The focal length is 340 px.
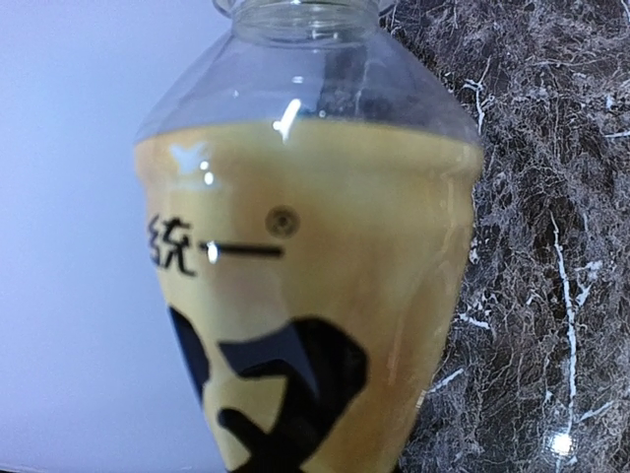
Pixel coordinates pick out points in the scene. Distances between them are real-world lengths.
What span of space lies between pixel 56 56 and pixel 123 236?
354 millimetres

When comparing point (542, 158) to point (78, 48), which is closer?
point (542, 158)

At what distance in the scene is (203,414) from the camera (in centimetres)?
57.5

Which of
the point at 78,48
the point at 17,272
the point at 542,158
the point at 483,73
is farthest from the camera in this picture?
the point at 78,48

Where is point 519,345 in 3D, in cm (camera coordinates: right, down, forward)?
(20.6, 10.4, 27.1)

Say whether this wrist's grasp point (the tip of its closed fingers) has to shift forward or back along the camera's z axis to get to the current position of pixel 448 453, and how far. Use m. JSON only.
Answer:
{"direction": "back", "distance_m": 0.033}

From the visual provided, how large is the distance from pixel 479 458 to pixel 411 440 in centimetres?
29.9

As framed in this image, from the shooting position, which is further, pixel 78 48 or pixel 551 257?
pixel 78 48

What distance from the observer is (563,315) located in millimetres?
241

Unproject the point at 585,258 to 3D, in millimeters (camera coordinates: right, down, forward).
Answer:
(252, 19, 233)

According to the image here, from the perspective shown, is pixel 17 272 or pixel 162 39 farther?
pixel 162 39

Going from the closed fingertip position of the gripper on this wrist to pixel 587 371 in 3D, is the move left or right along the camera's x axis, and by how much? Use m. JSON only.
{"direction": "right", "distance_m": 0.243}

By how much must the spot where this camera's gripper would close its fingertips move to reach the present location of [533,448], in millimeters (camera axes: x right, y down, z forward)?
(212, 146, 134)

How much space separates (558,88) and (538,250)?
178 mm

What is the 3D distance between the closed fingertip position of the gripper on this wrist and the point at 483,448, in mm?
299

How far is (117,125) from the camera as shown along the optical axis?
495 millimetres

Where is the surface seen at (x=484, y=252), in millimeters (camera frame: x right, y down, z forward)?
(190, 16, 326)

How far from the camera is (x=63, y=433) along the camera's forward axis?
0.424m

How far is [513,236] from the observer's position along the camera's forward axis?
30.1 centimetres

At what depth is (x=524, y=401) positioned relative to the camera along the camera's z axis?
0.250 meters

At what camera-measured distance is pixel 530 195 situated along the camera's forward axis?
0.954 feet

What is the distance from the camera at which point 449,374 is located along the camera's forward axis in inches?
12.94

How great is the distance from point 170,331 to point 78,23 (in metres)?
0.597

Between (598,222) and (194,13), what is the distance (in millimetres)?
738

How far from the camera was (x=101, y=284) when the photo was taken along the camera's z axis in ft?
1.592

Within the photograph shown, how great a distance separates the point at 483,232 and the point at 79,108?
62.7cm

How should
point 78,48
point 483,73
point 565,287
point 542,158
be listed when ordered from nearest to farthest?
point 565,287 → point 542,158 → point 483,73 → point 78,48
